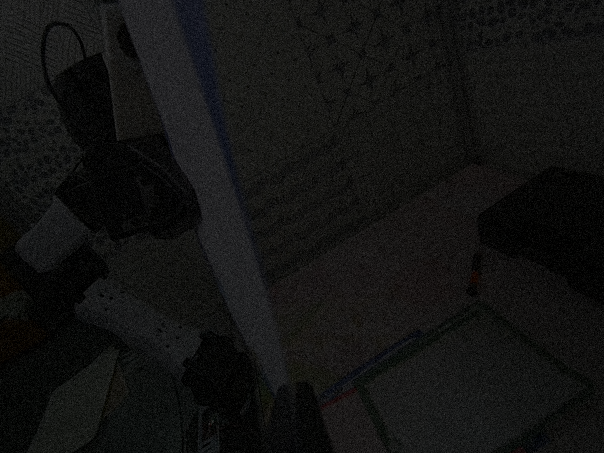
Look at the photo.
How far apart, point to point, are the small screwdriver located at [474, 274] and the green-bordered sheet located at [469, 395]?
distance from the small screwdriver located at [474, 274] to the green-bordered sheet located at [469, 395] is roughly 20.6 cm

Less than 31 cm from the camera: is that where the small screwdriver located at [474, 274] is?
No.

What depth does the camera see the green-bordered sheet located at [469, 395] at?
The picture puts the green-bordered sheet located at [469, 395] at a depth of 42.5 cm.

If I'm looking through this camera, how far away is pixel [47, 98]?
Measured from the camera, pixel [47, 98] is 57.1 cm away.

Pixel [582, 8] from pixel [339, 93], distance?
As the crow flies, pixel [582, 8] to pixel [339, 93] is 41.8 cm.

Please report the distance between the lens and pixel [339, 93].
The z-distance from the camera to pixel [339, 93] is 72.2 cm.

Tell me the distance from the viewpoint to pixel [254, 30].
Relative to the camera, pixel [254, 30] sits at a depth of 62.6 cm.

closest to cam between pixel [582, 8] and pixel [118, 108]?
Between pixel [582, 8] and pixel [118, 108], the one closer to the camera is pixel [118, 108].

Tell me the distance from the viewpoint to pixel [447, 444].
Pixel [447, 444] appears at a camera distance of 39.2 cm.

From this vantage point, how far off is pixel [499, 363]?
The range from the camera to pixel [499, 363] is 44.1 cm.

